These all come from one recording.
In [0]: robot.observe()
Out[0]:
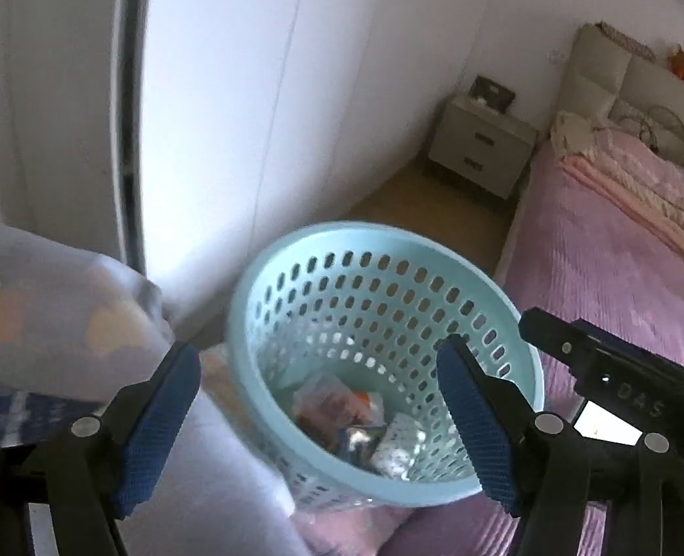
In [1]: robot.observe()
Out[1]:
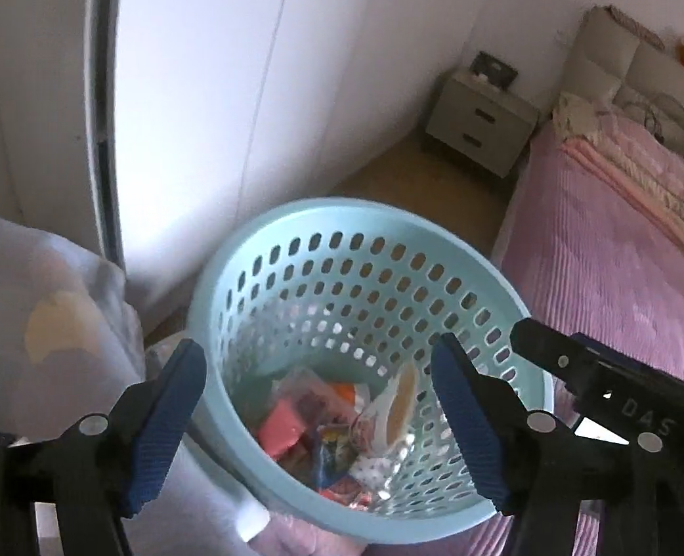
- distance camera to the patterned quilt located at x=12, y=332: 15.1 centimeters.
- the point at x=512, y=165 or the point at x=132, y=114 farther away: The point at x=512, y=165.
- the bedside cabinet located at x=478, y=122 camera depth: 176.7 centimeters.
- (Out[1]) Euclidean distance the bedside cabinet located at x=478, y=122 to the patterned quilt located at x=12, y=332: 197.1 centimeters.
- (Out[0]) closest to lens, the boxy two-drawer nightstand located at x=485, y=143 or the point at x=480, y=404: The point at x=480, y=404.
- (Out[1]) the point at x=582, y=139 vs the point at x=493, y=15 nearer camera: The point at x=582, y=139.
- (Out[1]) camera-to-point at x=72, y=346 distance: 16.4 centimeters.
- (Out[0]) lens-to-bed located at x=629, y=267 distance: 90.6 centimeters.
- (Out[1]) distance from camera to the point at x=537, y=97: 183.7 centimeters.
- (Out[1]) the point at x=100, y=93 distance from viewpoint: 41.1 centimeters.
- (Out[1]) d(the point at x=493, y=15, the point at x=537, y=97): 50.0 centimeters.
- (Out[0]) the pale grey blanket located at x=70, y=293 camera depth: 22.0 centimeters.
